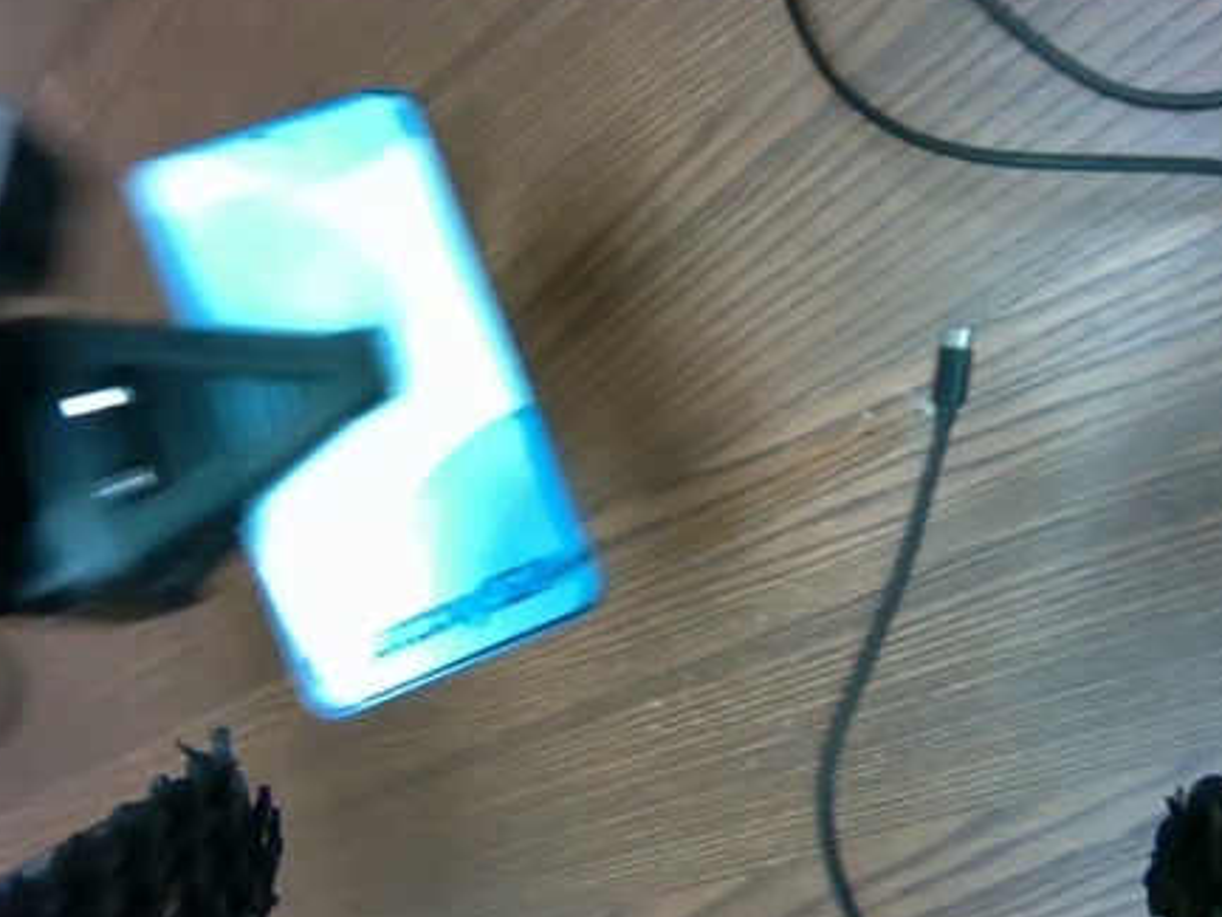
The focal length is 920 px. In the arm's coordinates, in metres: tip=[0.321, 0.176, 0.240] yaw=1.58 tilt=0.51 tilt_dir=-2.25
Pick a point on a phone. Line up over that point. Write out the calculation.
Phone: pixel (416, 540)
Going straight down, the gripper lands at: (1022, 513)
Error right in the picture ~ -0.132 m
Error up in the picture ~ 0.004 m
Picture right, in the arm's axes = (cos(yaw), sin(yaw)) = (cos(1.58), sin(1.58)) = (-0.009, 1.000)
Picture up, in the arm's axes = (-sin(yaw), cos(yaw)) = (-1.000, -0.009)
Move = error right * picture right + error up * picture up = -0.132 * (-0.009, 1.000) + 0.004 * (-1.000, -0.009) = (-0.003, -0.132) m
Goal = tip + move = (0.321, 0.176) + (-0.003, -0.132) = (0.318, 0.044) m
Length of the move = sqrt((-0.003)**2 + (-0.132)**2) = 0.132 m
Lined up to begin with (within 0.02 m)? 0.132 >= 0.02, so no
